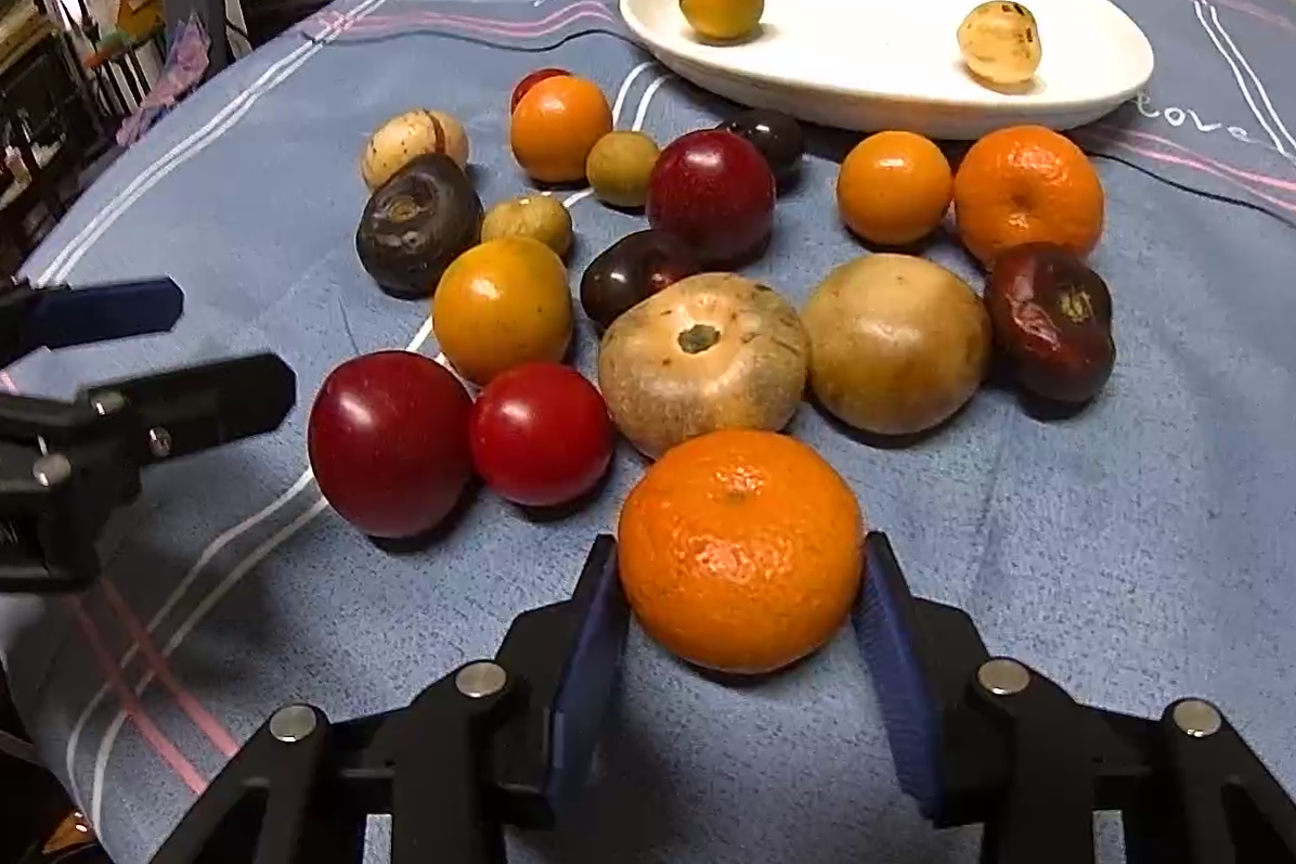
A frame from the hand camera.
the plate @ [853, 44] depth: 0.289 m
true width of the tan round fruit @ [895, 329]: 0.041 m
